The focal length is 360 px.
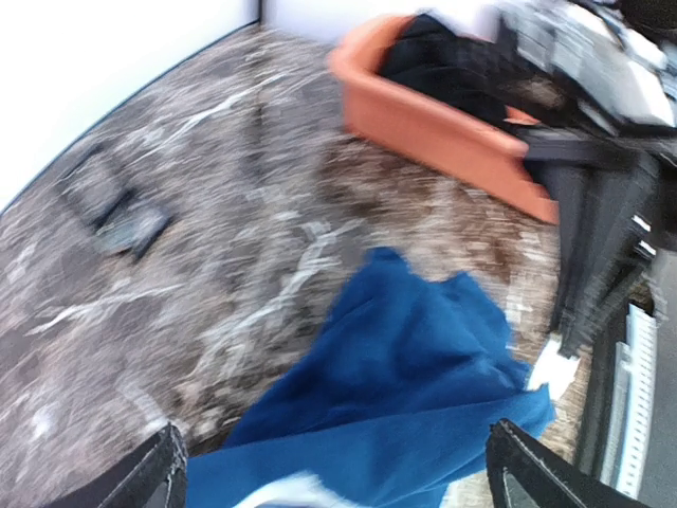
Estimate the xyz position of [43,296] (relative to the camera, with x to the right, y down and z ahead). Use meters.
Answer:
(-0.291, 0.042, 0.289)

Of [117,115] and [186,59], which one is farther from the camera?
[186,59]

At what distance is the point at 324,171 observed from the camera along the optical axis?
42.0 cm

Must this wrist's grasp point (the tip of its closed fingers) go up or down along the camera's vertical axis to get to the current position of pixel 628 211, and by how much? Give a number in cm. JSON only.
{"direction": "up", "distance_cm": 7.1}

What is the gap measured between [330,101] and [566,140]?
418 mm

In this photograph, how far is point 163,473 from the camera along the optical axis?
0.077 meters

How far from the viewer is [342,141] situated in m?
0.454

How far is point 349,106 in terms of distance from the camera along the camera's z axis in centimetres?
41.2

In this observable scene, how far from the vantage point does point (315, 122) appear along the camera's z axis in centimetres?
46.8

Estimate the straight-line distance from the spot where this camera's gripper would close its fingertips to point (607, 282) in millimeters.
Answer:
139

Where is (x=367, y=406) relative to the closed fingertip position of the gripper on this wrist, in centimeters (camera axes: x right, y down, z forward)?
(2.6, 5.8, 16.0)

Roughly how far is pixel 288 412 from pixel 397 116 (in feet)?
1.061

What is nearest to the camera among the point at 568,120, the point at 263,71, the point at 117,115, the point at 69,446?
the point at 568,120

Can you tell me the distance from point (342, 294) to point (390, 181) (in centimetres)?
17.2

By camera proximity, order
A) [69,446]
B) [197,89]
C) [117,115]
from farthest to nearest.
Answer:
[197,89], [117,115], [69,446]

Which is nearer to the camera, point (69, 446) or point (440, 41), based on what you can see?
point (69, 446)

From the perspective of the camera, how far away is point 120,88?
1.542 ft

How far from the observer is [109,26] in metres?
0.386

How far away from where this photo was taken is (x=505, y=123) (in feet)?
1.466

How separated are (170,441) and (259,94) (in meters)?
0.500

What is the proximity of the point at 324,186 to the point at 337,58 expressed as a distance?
5.95 inches

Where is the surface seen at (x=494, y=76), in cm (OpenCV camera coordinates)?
(5.1, -5.5, 9.4)

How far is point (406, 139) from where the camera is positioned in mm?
416

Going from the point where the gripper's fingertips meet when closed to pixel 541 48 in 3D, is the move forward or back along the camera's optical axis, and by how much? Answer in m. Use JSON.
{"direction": "back", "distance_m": 0.020}

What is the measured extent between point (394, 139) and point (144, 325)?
0.346m

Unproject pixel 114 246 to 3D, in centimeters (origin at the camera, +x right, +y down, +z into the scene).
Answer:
(-22.2, -1.0, 33.2)

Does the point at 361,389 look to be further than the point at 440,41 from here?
No
